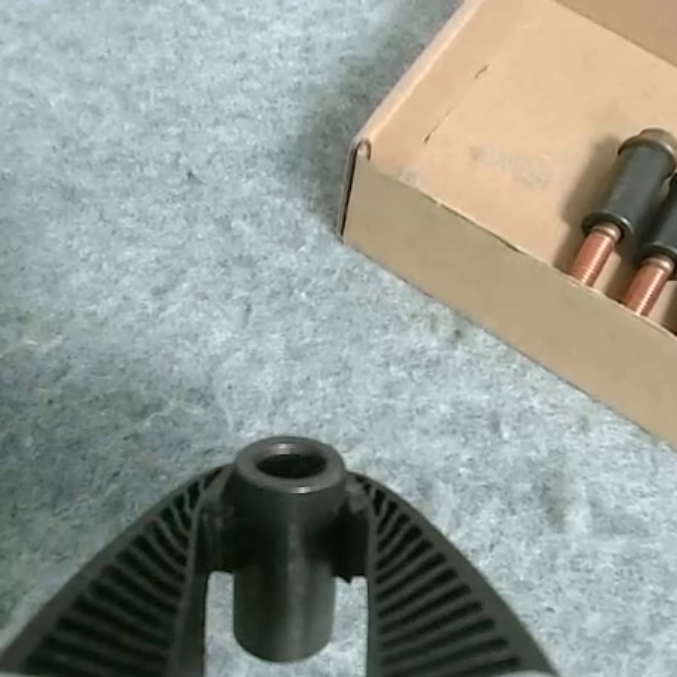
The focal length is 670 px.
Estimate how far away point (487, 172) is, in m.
0.25
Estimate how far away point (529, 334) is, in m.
0.21
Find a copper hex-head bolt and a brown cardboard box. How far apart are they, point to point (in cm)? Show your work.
Copper hex-head bolt: at (644, 165), depth: about 23.3 cm
Brown cardboard box: at (481, 160), depth: about 24.8 cm
Difference across the image: about 5.3 cm
Depth difference = 24.8 - 23.3 = 1.5 cm
Straight-line distance = sqrt(difference across the image^2 + depth difference^2) = sqrt(5.3^2 + 1.5^2) = 5.5 cm
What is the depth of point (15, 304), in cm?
21.5
